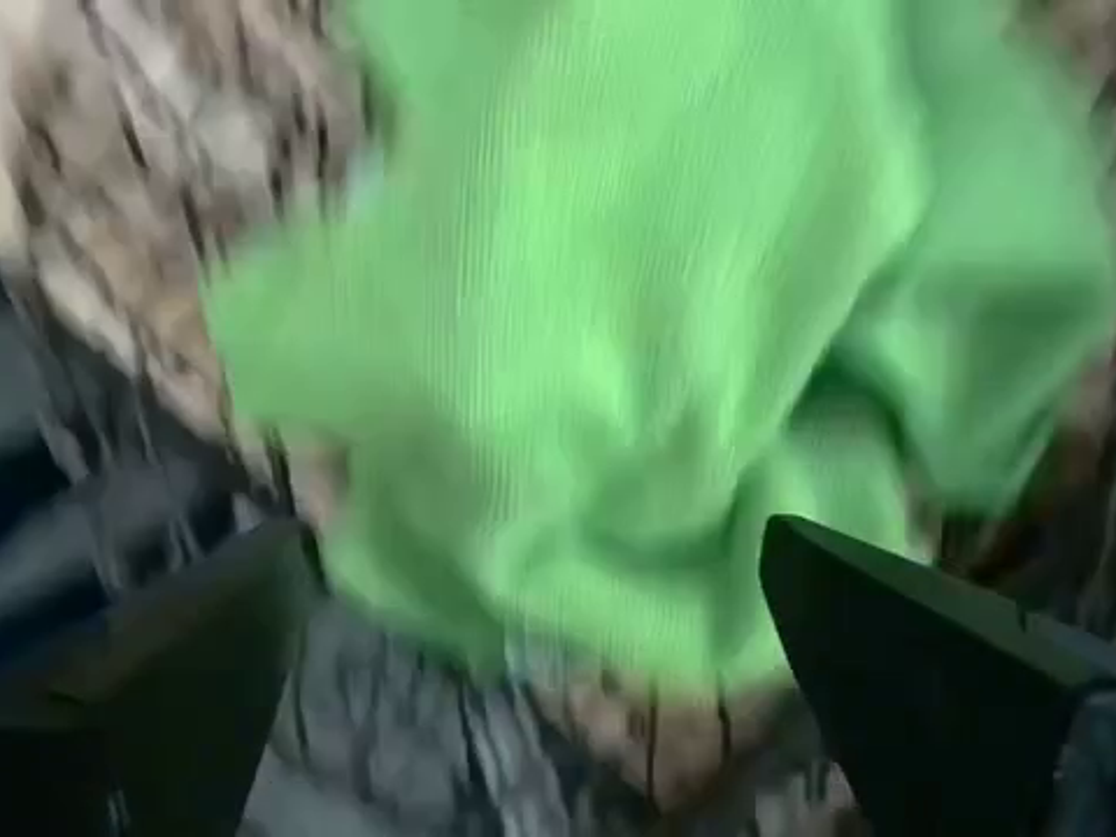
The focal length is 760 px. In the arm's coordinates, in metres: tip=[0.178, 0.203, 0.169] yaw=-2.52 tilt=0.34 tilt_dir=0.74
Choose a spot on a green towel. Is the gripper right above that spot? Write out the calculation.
Green towel: at (647, 303)
Going straight down, the gripper lands at: (615, 400)
Gap right in the picture ≈ 0.005 m
Gap up in the picture ≈ 0.020 m
Picture right, in the arm's axes = (cos(yaw), sin(yaw)) = (cos(-2.52), sin(-2.52)) = (-0.813, -0.582)
Picture up, in the arm's axes = (-sin(yaw), cos(yaw)) = (0.582, -0.813)
Move = gap right × picture right + gap up × picture up = 0.005 × (-0.813, -0.582) + 0.020 × (0.582, -0.813) = (0.008, -0.019) m
Target = tip + move = (0.178, 0.203) + (0.008, -0.019) = (0.186, 0.184) m
Distance to move = √(0.008² + (-0.019)²) = 0.021 m
Lined up (within 0.02 m)? 0.021 ≥ 0.02, so no
